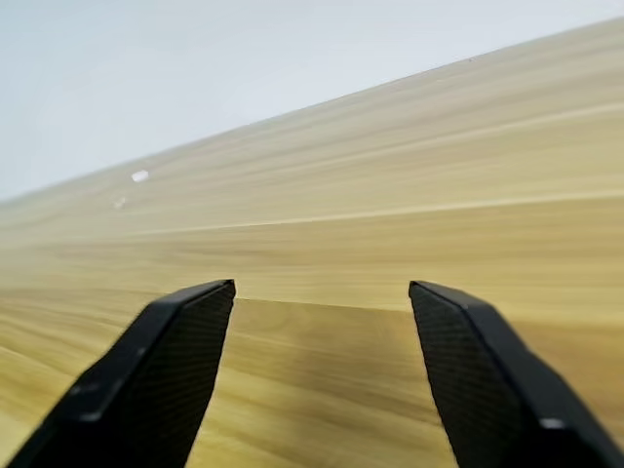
Which one is farther, camera-wise: the spot at pixel (x=444, y=45) or the spot at pixel (x=306, y=383)?
=> The spot at pixel (x=444, y=45).
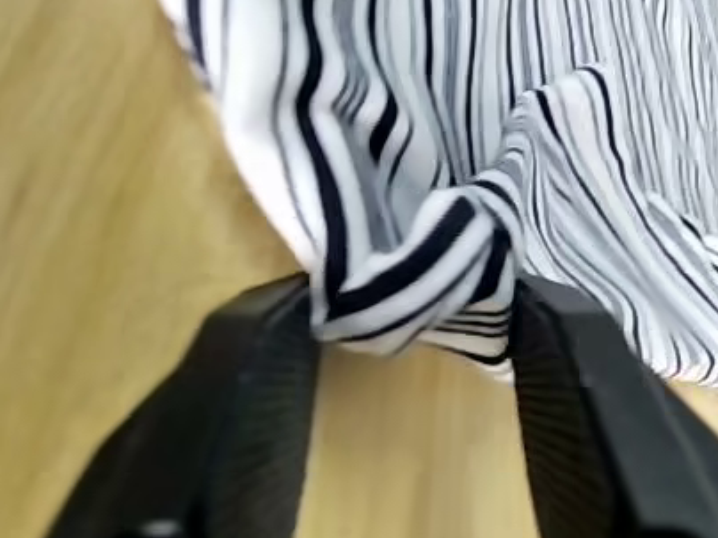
Which one is farther, camera-wise: the spot at pixel (x=564, y=274) or the spot at pixel (x=175, y=130)?
=> The spot at pixel (x=564, y=274).
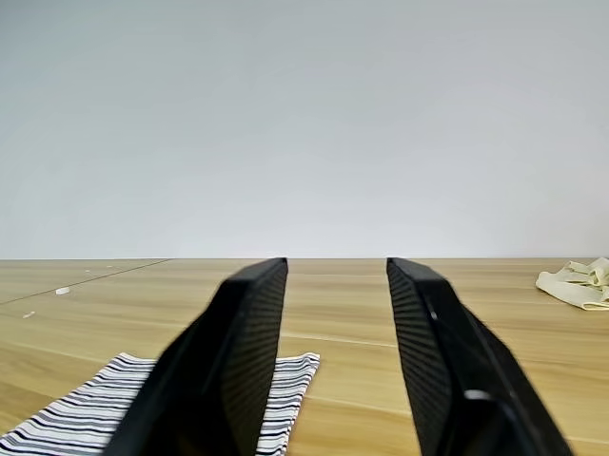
Which one is farther, camera-wise: the spot at pixel (x=500, y=352) or the spot at pixel (x=571, y=434)?
=> The spot at pixel (x=571, y=434).
